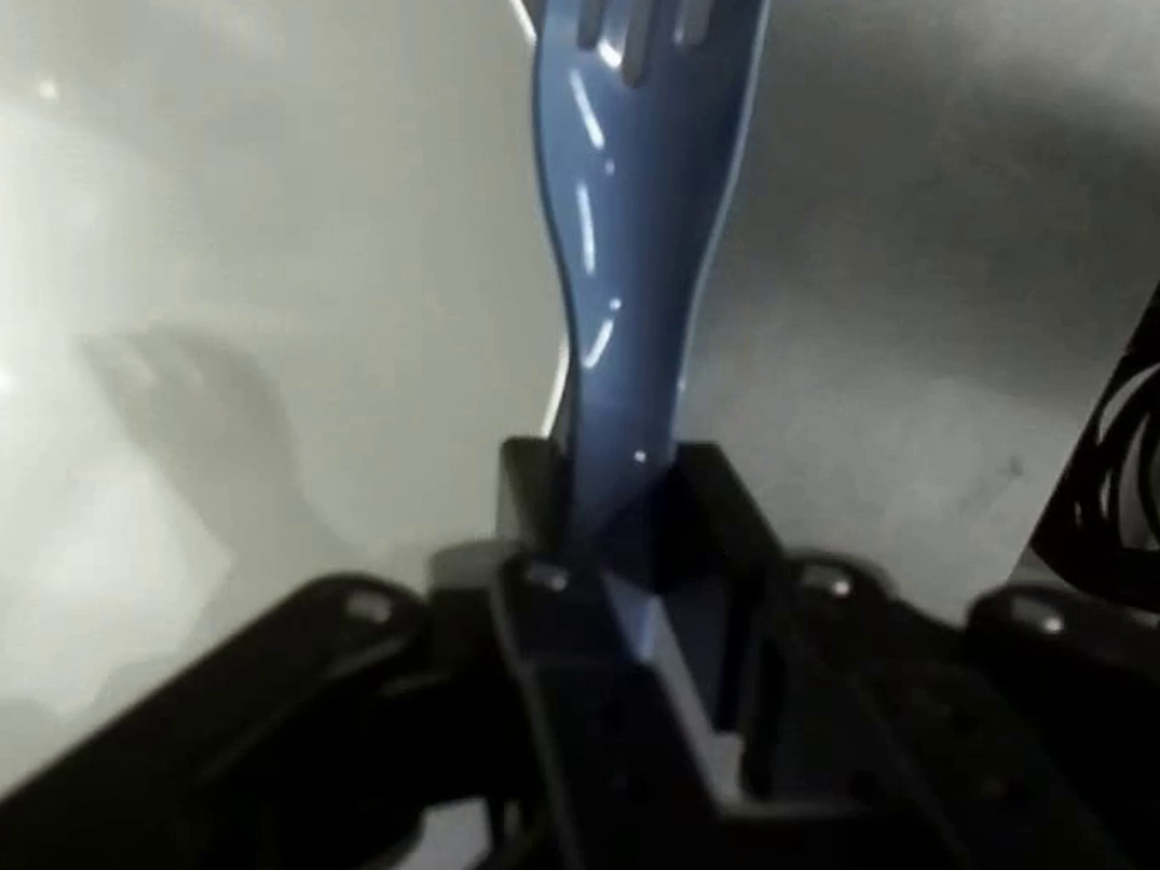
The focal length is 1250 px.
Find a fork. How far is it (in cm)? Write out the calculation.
Position in the image: (641, 82)
Edge pixels: (538, 169), (728, 201)
Apparent span = √((728 - 538)² + (201 - 169)²) = 193 px
True span ≈ 2.4 cm
Depth = focal length · true span / apparent span = 1250 · 2.4 / 193 = 15.5 cm
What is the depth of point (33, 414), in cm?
25.1
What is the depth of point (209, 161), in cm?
25.0
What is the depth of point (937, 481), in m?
0.33
